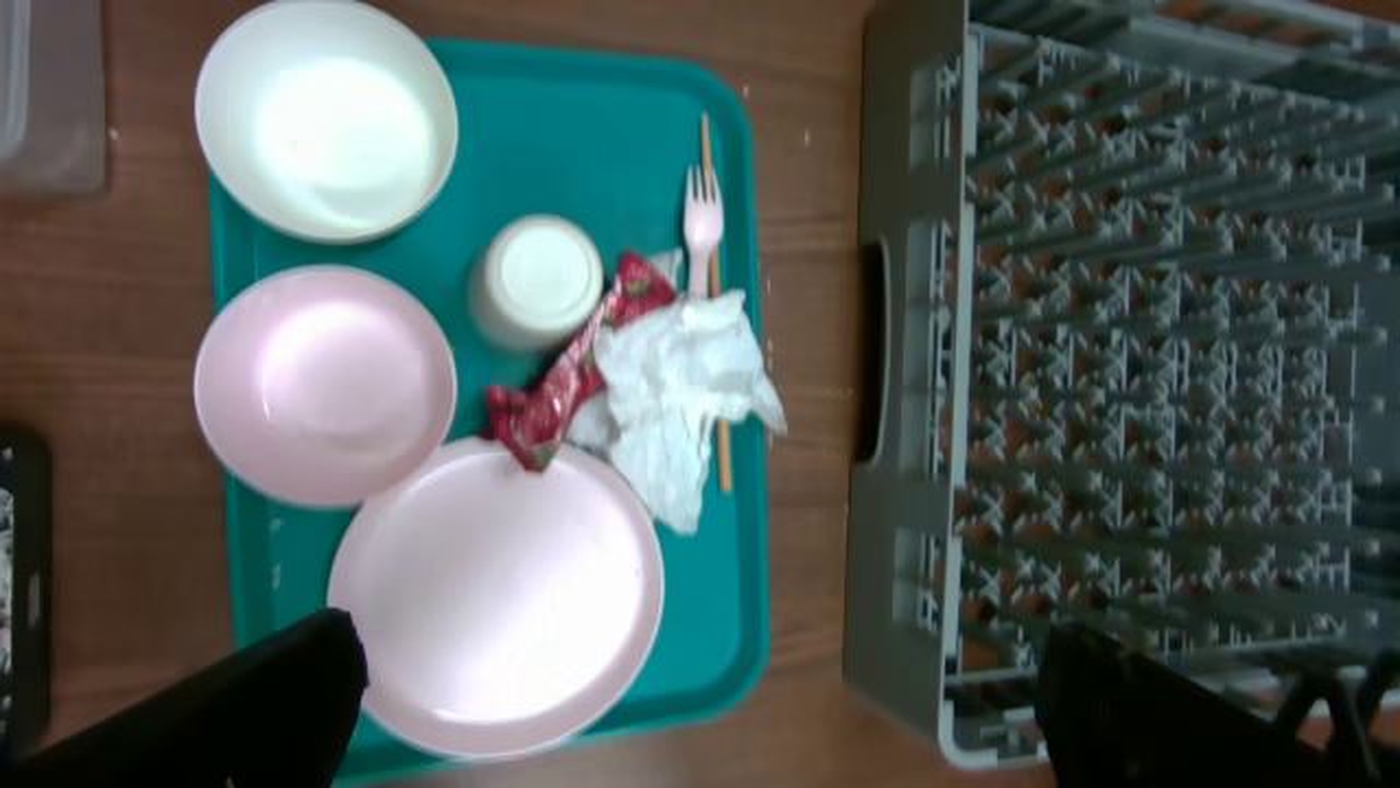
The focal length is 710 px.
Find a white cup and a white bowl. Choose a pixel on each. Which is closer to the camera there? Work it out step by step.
White cup: at (537, 276), depth ≈ 34.3 cm
White bowl: at (322, 95), depth ≈ 38.5 cm
Depths: 34.3 < 38.5
Answer: white cup
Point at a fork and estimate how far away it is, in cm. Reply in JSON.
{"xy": [703, 184], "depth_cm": 44.9}
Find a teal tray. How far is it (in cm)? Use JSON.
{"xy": [580, 121], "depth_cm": 43.2}
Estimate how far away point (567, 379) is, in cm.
37.1
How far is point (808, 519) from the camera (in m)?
0.487
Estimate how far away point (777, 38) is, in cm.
47.4
